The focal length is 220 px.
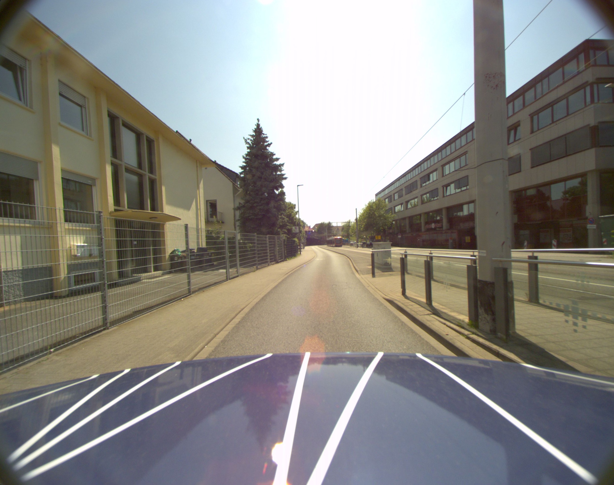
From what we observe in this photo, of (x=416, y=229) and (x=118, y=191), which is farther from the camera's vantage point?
(x=416, y=229)

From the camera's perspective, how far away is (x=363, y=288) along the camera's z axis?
8.22 m

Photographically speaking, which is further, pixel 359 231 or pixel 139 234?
pixel 359 231

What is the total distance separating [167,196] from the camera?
11.4 m

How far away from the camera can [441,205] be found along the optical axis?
3793 centimetres

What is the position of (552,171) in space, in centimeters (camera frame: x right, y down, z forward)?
(2308, -692, 2035)

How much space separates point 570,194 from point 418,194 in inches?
926

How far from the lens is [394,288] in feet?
25.0

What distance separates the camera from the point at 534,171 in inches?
868

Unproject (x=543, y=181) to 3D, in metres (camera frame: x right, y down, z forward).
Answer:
(23.11, -6.20, 21.19)

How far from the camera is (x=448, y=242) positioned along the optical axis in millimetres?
35497

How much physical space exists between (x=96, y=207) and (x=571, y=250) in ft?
134

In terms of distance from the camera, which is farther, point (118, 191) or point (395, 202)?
point (395, 202)

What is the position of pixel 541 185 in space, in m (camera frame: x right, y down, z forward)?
(23.30, -5.98, 21.58)

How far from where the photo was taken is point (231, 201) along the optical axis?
21460 mm

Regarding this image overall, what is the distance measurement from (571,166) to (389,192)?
48557 millimetres

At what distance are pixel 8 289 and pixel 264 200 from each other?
14.5m

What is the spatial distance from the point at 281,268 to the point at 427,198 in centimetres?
4002

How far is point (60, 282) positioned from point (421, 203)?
1986 inches

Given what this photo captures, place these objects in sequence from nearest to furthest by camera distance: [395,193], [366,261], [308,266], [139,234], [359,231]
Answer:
[139,234], [308,266], [366,261], [395,193], [359,231]

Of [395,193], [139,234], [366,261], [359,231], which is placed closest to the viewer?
[139,234]

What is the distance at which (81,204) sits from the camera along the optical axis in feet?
25.1

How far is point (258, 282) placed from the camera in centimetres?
943
